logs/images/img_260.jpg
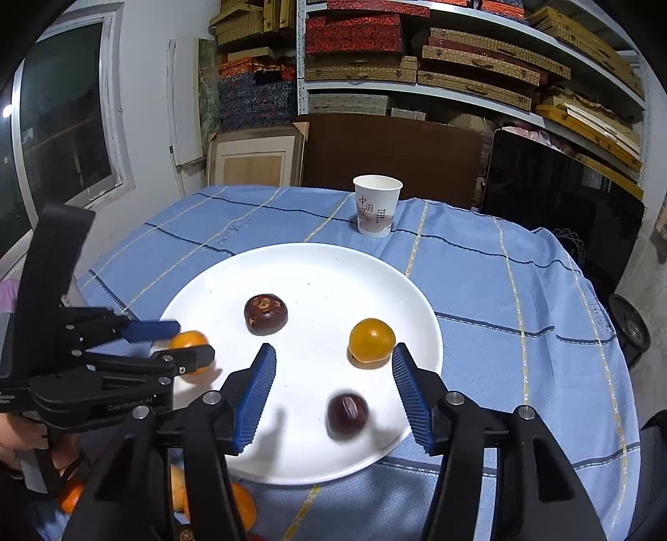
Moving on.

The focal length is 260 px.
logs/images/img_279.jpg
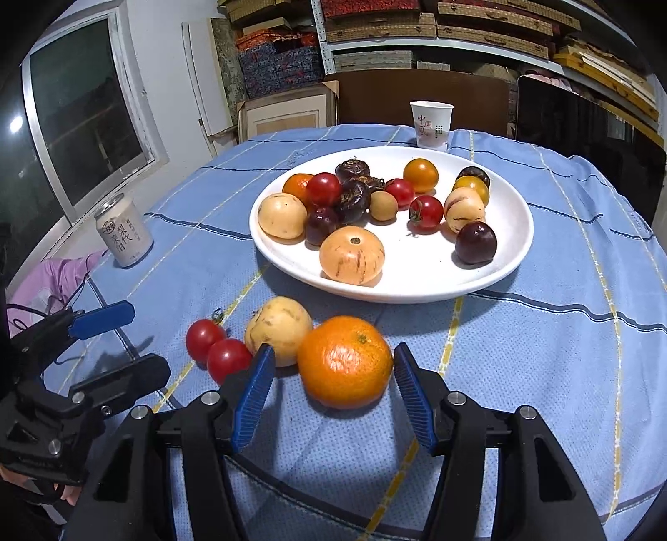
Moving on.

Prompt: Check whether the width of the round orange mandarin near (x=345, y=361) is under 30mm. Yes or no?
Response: no

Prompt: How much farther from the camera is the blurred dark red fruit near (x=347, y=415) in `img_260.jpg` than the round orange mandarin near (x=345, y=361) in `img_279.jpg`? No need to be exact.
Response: 44mm

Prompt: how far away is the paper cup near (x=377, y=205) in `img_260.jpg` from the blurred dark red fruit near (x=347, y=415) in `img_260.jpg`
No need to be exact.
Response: 286mm

